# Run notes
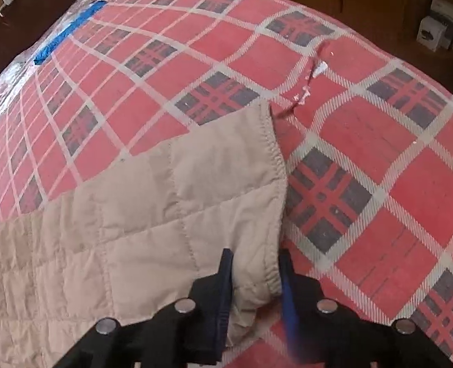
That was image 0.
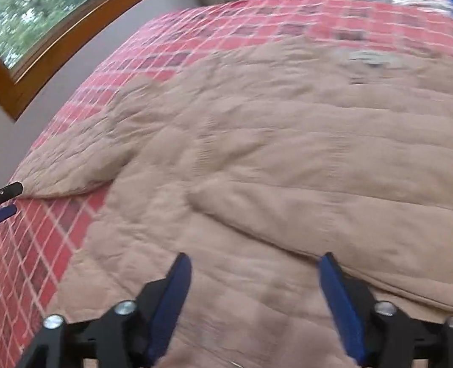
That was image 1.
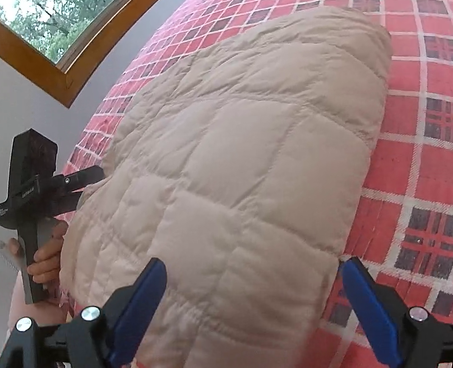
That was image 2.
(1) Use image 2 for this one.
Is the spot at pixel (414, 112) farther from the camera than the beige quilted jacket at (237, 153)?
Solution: Yep
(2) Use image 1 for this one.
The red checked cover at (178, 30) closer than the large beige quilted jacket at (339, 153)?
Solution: Nope
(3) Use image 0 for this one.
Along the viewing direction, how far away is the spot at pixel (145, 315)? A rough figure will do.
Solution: 5 inches
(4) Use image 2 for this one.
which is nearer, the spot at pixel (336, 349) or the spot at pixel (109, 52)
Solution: The spot at pixel (336, 349)
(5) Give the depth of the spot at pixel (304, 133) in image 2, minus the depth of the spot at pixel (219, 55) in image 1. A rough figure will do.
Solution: -8 inches
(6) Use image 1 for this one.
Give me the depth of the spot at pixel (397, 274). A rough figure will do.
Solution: 5 inches
